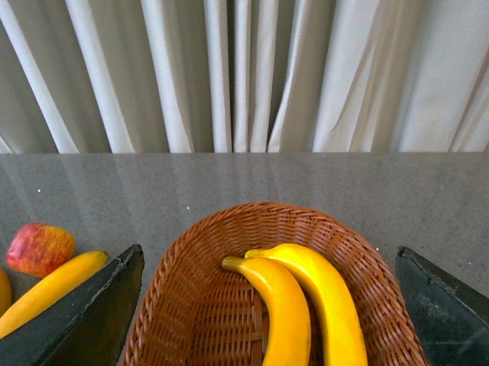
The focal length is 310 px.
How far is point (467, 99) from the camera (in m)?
0.569
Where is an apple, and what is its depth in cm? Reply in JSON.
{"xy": [41, 247], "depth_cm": 35.6}
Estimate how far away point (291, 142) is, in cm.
66.1
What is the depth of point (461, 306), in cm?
7.3
